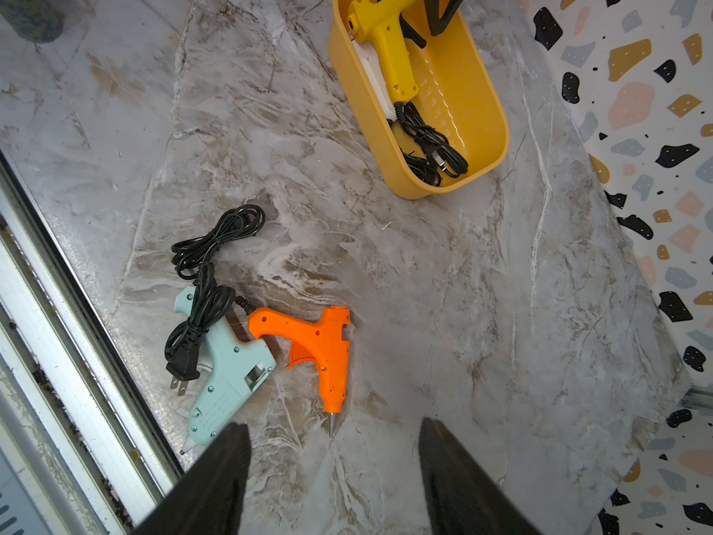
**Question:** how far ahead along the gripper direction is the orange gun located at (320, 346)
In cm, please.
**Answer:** 18.0 centimetres.

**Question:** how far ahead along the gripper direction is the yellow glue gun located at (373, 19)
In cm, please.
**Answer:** 31.8 centimetres.

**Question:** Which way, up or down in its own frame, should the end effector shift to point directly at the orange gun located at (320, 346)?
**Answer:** Down.

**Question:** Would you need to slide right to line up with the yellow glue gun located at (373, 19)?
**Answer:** Yep.

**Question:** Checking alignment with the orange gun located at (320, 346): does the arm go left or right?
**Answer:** Left.

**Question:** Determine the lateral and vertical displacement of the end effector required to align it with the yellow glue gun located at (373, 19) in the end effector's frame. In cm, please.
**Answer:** Right: 3.5 centimetres, up: 16.2 centimetres.

